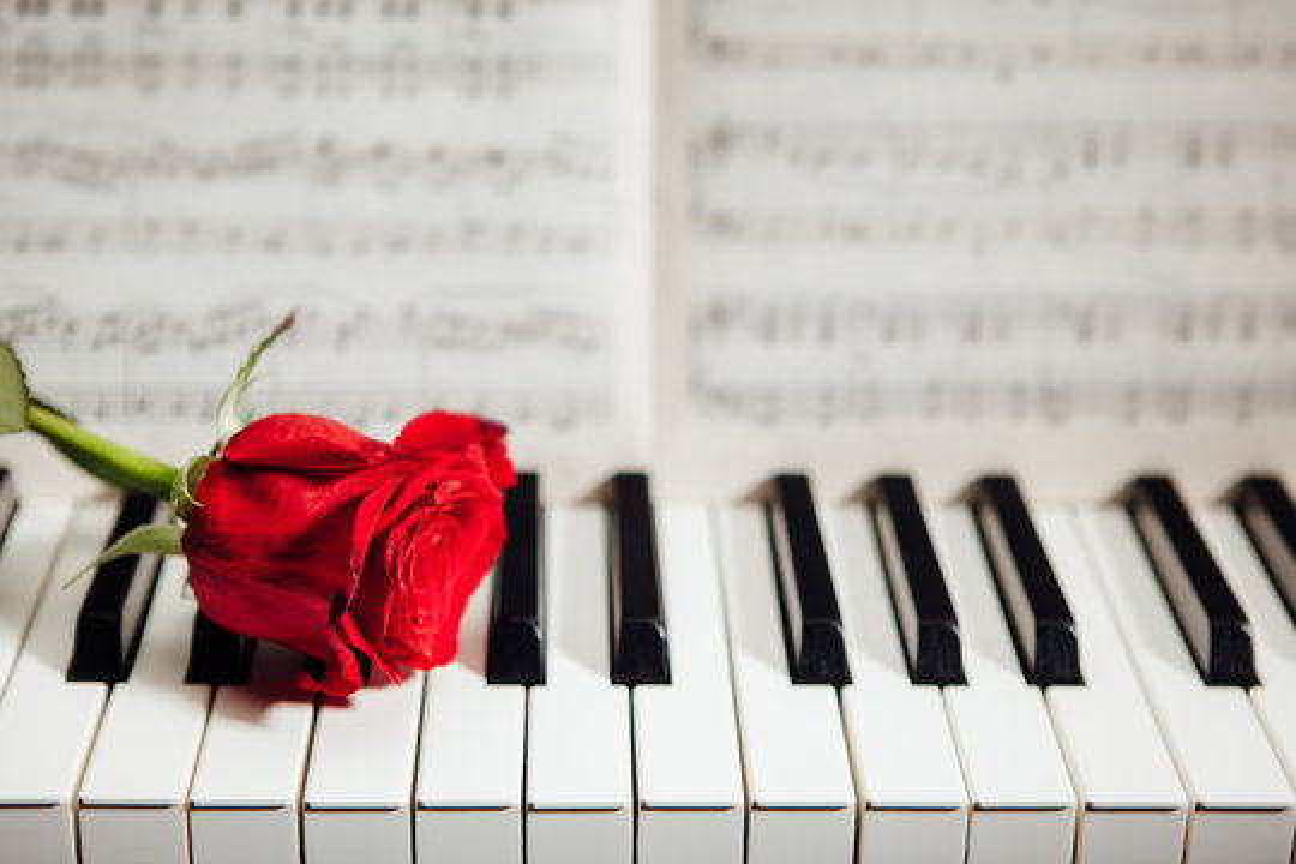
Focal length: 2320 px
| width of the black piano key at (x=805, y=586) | 13 mm |
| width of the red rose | 60 mm |
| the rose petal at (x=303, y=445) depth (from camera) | 533 mm |
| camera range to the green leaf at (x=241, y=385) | 542 mm |
